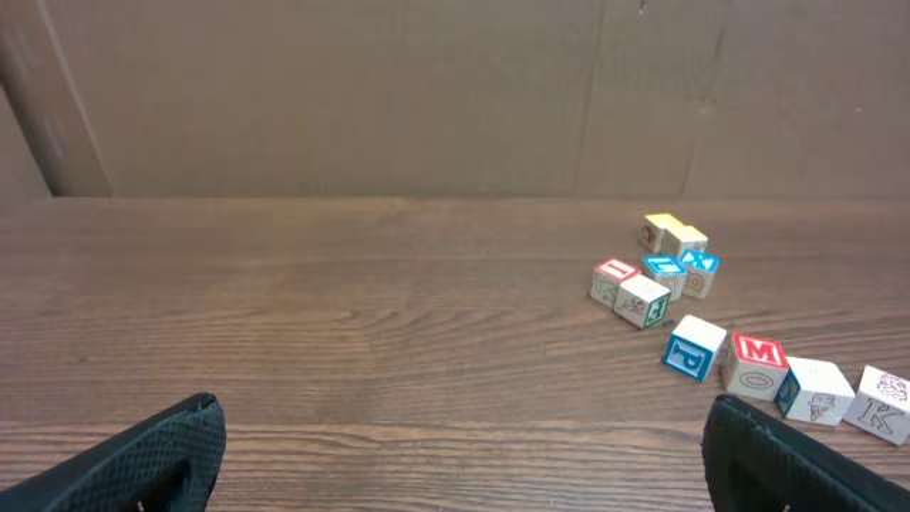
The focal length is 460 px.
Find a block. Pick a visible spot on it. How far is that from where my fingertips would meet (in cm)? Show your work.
Where the fingertips would meet: pixel (451, 420), depth ~ 9.5 cm
Block: pixel (814, 398), depth ~ 28.8 cm
Forward = object depth - fingertip depth = 28.8 - 9.5 = 19.3 cm
Right of the fingertips ~ 22.6 cm
Down from the fingertips ~ 5.6 cm
Straight-line distance = sqrt(forward**2 + right**2 + down**2) = sqrt(19.3**2 + 22.6**2 + 5.6**2) = 30.2 cm
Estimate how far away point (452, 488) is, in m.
0.258
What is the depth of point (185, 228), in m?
0.536
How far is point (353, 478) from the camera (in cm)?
26.3
